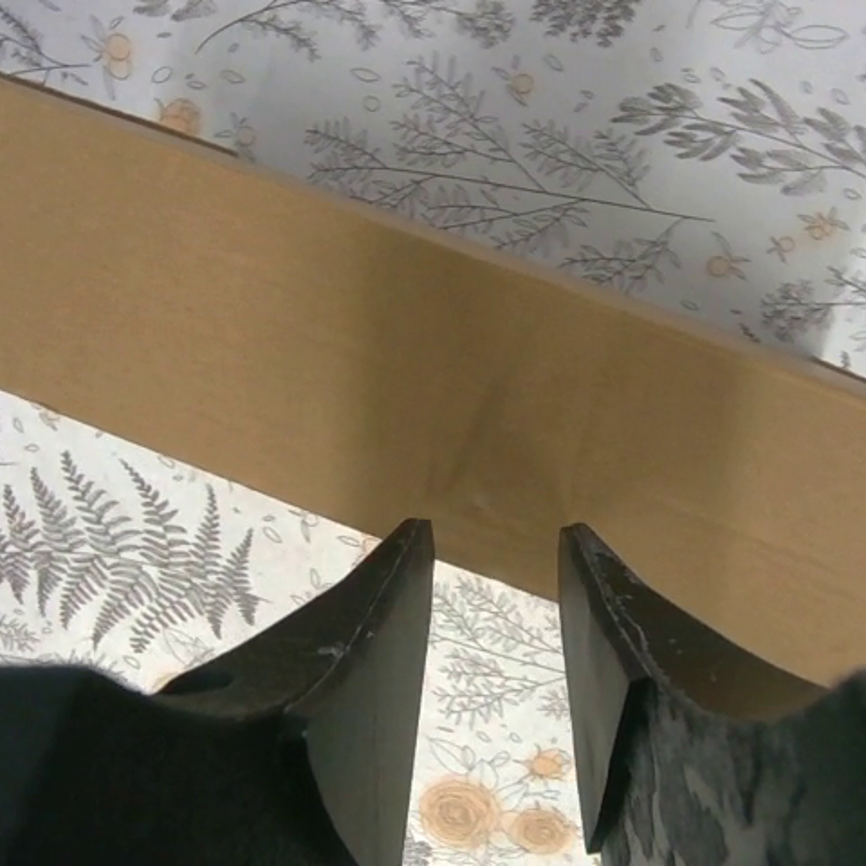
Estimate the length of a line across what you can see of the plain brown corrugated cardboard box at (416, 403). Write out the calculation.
True size ≈ 6.1 cm
Endpoints: (371, 532), (473, 245)
Size in the image = √((473 - 371)² + (532 - 245)²) = 305 px
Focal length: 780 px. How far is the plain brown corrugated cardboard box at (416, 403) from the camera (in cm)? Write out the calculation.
Depth = focal length × true size / size in the image = 780 × 6.1 / 305 = 15.6 cm
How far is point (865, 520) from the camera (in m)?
0.148
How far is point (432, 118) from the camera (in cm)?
31.6
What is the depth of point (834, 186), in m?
0.307
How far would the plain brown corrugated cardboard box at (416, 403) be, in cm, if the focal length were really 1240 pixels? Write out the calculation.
Depth = focal length × true size / size in the image = 1240 × 6.1 / 305 = 24.8 cm
